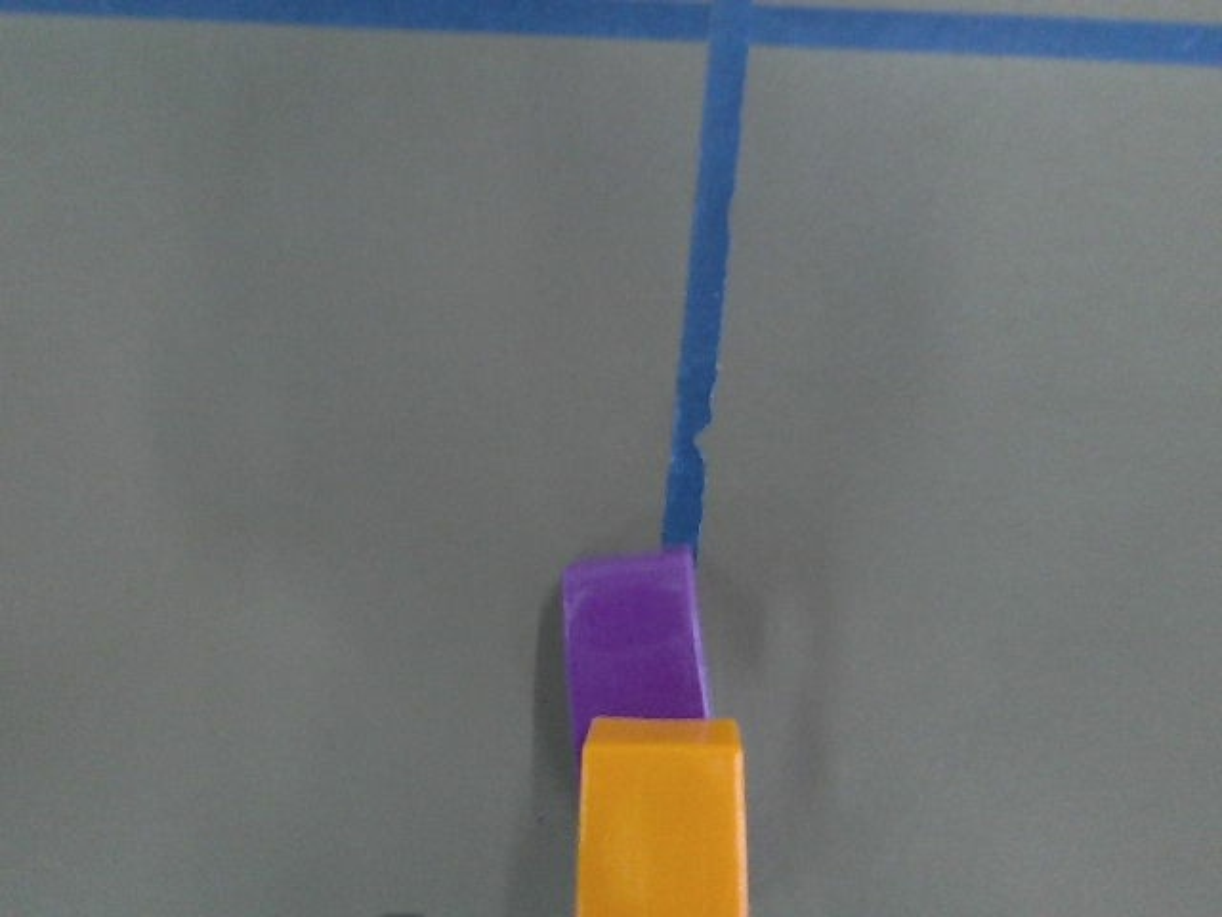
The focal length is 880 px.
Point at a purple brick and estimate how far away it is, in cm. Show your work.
Position in the image: (634, 650)
Endpoints: (568, 660), (701, 645)
Apparent size = √((701 - 568)² + (660 - 645)²) = 134 px
Real size ≈ 3.0 cm
Distance from the camera = focal length · real size / apparent size = 880 · 3.0 / 134 = 19.7 cm
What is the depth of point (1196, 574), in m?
0.214
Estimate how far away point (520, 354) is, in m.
0.228
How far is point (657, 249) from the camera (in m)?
0.225
